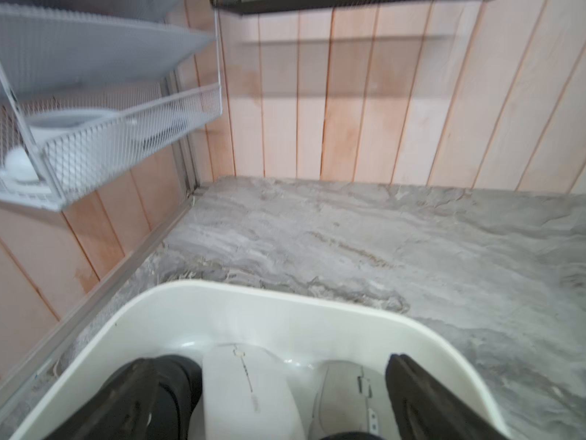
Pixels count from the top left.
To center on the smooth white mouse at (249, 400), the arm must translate left.
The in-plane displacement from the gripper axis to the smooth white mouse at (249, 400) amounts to 0.013 m left and 0.071 m down.
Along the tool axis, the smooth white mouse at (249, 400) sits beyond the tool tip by 0.027 m.
